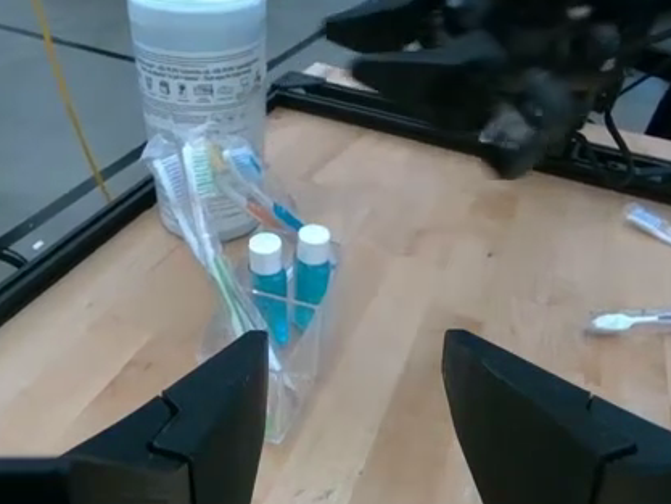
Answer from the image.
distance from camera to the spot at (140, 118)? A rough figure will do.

Close to 248 cm.

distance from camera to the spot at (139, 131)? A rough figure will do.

Close to 239 cm.

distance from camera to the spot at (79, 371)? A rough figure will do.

Close to 37 cm.

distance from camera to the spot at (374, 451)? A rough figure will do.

Close to 34 cm.

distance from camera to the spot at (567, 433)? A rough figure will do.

Close to 7 cm.

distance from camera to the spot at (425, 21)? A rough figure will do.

Close to 33 cm.

